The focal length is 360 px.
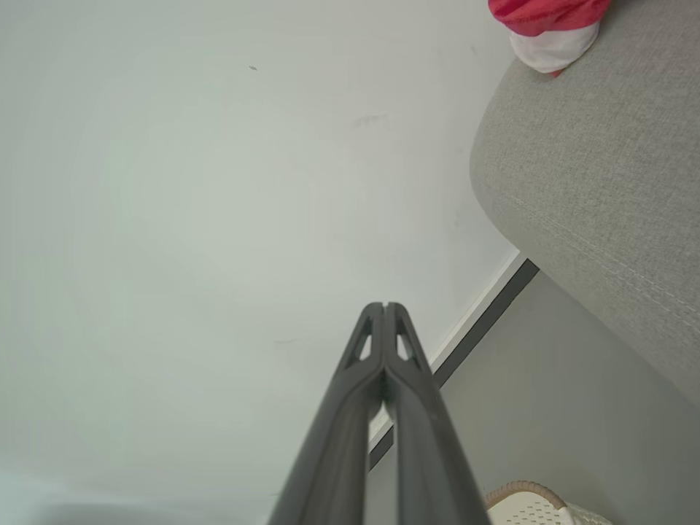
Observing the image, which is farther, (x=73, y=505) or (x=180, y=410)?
(x=73, y=505)

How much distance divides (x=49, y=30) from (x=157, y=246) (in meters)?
0.300

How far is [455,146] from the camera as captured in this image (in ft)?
1.844

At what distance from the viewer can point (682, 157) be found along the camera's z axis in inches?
6.28

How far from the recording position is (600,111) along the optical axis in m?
0.219

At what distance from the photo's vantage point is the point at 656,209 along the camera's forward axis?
6.62 inches

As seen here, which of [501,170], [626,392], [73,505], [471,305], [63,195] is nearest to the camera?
[501,170]

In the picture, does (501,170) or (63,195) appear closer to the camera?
(501,170)

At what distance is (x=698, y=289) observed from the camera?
14.5cm

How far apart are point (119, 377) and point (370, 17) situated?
766 mm

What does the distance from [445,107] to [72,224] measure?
23.51 inches

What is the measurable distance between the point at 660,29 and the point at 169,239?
0.634 m

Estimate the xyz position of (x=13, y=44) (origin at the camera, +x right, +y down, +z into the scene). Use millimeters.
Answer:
(-421, -273, 475)

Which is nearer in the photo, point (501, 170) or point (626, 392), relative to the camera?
point (501, 170)

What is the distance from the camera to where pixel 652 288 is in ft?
0.557

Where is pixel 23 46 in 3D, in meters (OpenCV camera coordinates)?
(-0.409, -0.271, 0.477)

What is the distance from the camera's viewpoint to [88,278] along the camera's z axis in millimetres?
623

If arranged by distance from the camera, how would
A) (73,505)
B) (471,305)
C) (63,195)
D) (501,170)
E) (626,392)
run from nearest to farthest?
(501,170) → (626,392) → (63,195) → (471,305) → (73,505)

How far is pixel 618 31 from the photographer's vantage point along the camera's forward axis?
22.1cm

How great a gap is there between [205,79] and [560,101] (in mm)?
447

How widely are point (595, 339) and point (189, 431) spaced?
0.838 metres

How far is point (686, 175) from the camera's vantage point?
0.156 metres

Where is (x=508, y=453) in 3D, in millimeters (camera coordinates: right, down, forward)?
(272, 330, 560)
